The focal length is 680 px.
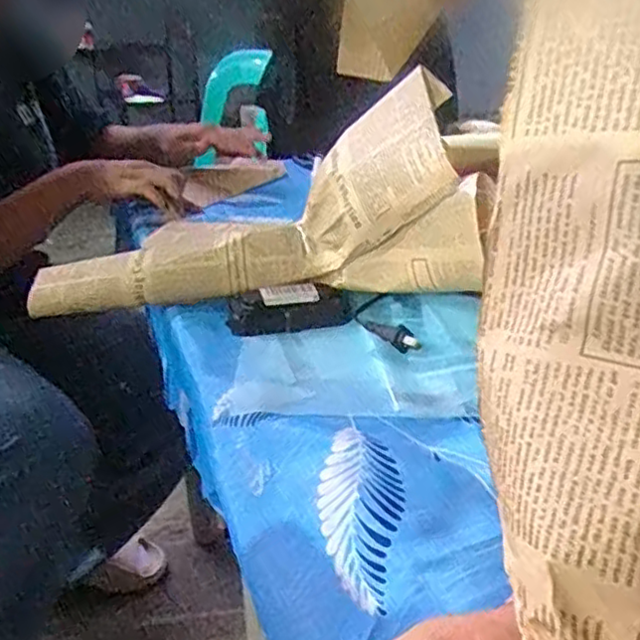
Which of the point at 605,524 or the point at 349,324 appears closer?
the point at 605,524

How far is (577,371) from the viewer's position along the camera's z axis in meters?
0.174

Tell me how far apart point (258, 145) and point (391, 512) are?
793 mm

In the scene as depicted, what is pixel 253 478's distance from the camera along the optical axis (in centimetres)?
47.4

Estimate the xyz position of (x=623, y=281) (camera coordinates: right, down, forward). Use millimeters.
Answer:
(75, -9, 167)

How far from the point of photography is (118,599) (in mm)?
1255

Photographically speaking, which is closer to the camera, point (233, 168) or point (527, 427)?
point (527, 427)

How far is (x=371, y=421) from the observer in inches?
18.73

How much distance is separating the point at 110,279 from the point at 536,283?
495mm

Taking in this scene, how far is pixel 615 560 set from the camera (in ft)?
0.525

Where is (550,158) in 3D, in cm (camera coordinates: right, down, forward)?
(6.3, -4.4, 18.6)

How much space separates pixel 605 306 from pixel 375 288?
0.436 m

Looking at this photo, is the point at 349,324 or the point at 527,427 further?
the point at 349,324

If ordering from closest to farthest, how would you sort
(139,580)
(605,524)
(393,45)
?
1. (605,524)
2. (393,45)
3. (139,580)

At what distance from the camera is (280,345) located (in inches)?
22.67

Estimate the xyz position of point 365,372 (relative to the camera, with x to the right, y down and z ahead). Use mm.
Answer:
(35, 41, 528)

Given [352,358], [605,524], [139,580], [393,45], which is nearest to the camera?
[605,524]

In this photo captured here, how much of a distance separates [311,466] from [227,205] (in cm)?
52.1

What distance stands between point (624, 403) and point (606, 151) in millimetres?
65

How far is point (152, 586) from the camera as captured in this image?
1.265m

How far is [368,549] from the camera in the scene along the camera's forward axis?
394mm

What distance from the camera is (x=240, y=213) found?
0.890m

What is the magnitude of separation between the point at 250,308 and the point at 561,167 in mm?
434
